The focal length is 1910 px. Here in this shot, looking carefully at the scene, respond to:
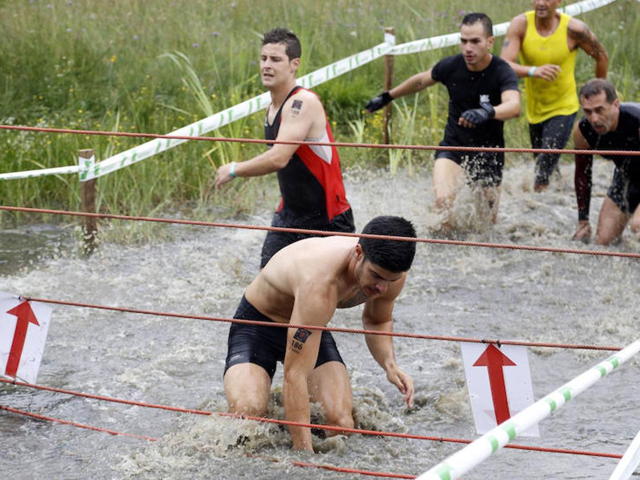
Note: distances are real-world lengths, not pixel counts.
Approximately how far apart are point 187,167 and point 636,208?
3.98 meters

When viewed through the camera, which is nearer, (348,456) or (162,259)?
(348,456)

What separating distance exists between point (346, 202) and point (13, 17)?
1145 cm

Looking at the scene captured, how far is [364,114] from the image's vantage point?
18957mm

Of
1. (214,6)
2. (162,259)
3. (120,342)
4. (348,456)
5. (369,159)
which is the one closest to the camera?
(348,456)

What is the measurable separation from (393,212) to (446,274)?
1818 millimetres

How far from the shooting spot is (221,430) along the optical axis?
322 inches

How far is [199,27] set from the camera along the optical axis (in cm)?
2158

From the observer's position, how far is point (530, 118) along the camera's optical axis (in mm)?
15670

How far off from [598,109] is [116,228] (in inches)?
154

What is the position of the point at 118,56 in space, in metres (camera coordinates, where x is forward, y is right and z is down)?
(19.62, -2.06, -1.88)

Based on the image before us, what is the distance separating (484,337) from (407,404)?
3.32m

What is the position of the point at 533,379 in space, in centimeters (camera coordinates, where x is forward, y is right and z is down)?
(1030, 115, 75)

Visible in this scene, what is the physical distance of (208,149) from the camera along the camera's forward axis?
16.2 meters

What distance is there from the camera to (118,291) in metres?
12.4

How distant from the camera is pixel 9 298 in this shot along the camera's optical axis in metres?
7.58

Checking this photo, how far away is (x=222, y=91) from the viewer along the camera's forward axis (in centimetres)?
1795

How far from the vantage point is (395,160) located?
16922 millimetres

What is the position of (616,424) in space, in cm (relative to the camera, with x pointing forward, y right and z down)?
(911, 142, 88)

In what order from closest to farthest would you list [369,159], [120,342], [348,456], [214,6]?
[348,456]
[120,342]
[369,159]
[214,6]

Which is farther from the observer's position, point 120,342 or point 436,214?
point 436,214

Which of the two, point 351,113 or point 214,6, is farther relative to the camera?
point 214,6

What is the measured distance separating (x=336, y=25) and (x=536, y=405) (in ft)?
57.6
